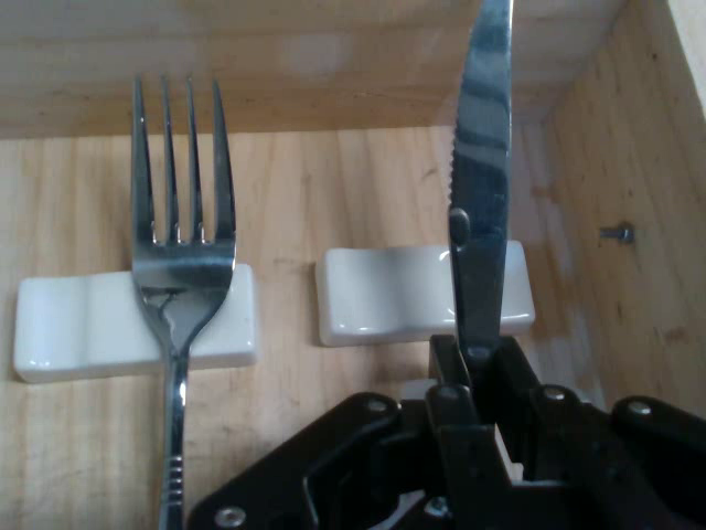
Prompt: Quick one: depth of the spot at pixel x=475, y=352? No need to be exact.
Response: 17cm or so.

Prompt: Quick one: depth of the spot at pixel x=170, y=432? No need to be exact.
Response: 22cm or so.

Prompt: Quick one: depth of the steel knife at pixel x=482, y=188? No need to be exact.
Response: 17cm or so.

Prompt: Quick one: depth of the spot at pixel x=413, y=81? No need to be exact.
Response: 25cm or so.

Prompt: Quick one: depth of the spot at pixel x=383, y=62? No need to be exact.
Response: 23cm or so.

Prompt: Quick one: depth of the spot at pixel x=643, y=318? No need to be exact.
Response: 22cm or so.

